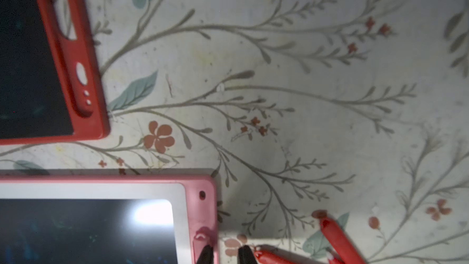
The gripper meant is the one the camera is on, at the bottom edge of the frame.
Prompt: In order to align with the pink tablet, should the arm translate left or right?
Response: left

